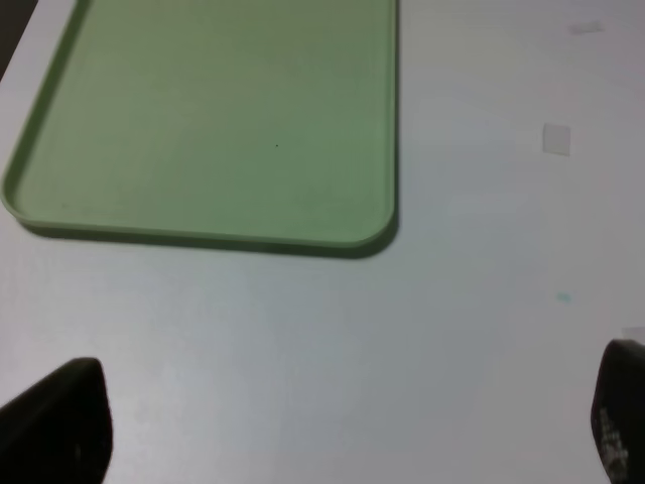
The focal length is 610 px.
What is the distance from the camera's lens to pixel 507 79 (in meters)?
0.49

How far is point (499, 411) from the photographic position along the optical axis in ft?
1.16

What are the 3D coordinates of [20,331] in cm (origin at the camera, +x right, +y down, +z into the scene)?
(-17.9, 5.5, 36.8)

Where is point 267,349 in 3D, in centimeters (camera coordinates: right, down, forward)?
(-3.3, 6.6, 36.7)

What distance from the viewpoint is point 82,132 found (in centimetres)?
44.2

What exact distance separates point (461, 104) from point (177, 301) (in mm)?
259

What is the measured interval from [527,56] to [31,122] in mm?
383

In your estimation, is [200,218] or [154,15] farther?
[154,15]

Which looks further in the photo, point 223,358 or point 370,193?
point 370,193

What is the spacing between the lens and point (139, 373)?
35.7 cm

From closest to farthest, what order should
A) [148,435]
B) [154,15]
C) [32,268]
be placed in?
[148,435] < [32,268] < [154,15]

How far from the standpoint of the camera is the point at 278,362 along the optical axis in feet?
1.19

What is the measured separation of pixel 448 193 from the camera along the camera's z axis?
0.43 metres

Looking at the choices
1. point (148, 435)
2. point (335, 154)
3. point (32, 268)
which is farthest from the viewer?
point (335, 154)

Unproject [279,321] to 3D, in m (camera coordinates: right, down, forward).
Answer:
(-0.026, 0.050, 0.377)

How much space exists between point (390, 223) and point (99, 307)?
0.634ft

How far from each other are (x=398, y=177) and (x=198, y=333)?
176 millimetres

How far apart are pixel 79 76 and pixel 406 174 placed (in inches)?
10.18

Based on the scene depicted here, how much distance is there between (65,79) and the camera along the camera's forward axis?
0.47 meters

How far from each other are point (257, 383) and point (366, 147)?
0.19 metres

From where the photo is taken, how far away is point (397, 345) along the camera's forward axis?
37.1 cm

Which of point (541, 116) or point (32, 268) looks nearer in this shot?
point (32, 268)

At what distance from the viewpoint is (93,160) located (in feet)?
1.41
